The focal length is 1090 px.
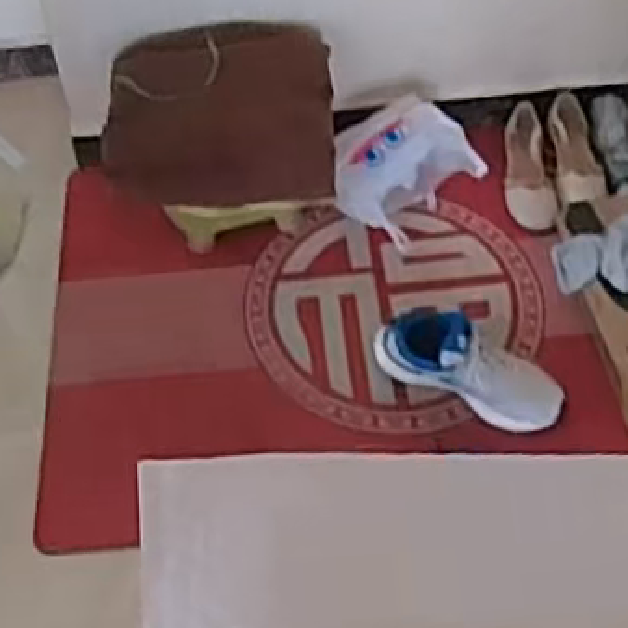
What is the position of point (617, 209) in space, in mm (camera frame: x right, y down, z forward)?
(501, -175, 1816)

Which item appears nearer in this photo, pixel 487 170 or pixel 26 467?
pixel 26 467

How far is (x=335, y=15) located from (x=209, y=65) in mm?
297

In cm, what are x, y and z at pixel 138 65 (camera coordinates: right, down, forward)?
(-29.9, -42.2, 182.3)

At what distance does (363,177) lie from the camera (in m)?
1.960

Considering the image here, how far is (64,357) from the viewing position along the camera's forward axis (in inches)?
71.57

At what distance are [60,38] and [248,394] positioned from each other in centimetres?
72.1

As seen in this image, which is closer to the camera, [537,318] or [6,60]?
[537,318]

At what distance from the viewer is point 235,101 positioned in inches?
71.32

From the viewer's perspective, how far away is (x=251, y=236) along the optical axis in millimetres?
1993

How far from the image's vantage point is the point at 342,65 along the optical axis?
6.662 ft

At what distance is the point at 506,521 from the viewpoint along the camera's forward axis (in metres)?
0.432

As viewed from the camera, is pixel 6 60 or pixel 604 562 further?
pixel 6 60

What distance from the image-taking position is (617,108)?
2111mm

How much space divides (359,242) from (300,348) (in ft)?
0.821

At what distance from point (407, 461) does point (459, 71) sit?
174.8 cm

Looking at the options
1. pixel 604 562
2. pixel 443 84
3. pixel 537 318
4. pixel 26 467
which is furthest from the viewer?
pixel 443 84

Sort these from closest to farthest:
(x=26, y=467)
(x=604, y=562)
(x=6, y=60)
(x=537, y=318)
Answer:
(x=604, y=562) → (x=26, y=467) → (x=537, y=318) → (x=6, y=60)

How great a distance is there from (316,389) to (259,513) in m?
1.360

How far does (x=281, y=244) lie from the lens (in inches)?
78.33

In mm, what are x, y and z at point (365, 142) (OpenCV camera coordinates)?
(93, -312, 1968)

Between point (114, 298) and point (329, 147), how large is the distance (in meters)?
0.461

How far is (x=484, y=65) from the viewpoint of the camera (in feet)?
6.861
